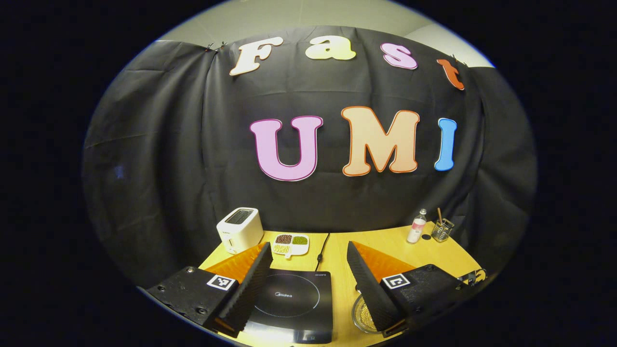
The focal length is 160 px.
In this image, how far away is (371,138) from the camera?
0.53m

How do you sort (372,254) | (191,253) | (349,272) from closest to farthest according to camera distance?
(372,254) → (349,272) → (191,253)

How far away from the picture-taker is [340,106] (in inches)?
21.06

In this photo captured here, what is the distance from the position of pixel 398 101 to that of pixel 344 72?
26.5 centimetres

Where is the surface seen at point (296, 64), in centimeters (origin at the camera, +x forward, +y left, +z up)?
(50.3, 5.2, 56.3)

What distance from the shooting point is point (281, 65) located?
20.19 inches

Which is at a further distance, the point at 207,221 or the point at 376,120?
the point at 207,221

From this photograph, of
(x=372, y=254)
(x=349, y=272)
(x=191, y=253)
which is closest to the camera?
(x=372, y=254)

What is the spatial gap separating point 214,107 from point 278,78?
0.35 m

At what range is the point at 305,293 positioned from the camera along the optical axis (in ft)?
1.02

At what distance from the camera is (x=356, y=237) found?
2.089 feet

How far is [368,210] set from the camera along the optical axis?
64.6 centimetres

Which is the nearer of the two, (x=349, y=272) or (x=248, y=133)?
(x=349, y=272)

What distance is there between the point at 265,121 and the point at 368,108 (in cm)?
42.2

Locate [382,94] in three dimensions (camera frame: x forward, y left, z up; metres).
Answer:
(0.490, -0.301, 0.381)

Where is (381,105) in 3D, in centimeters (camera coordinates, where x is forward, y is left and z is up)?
(50.3, -29.1, 32.3)

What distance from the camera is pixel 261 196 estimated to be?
27.11 inches

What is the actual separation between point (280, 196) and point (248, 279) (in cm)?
61.2

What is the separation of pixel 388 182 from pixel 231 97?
2.784 ft

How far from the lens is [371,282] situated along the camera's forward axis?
0.07 metres

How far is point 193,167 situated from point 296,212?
0.56m

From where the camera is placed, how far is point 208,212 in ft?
2.19
